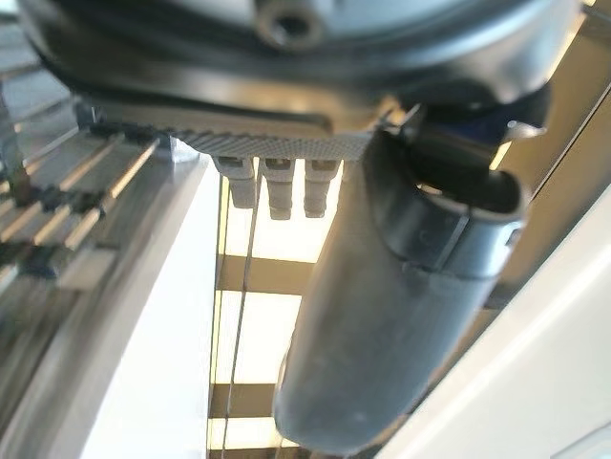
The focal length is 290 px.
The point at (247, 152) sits 8.3 centimetres from the camera.
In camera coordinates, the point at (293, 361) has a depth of 8.6 centimetres.
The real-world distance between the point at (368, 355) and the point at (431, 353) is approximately 1.4 centimetres.
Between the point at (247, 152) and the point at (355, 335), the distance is 5.7 centimetres.
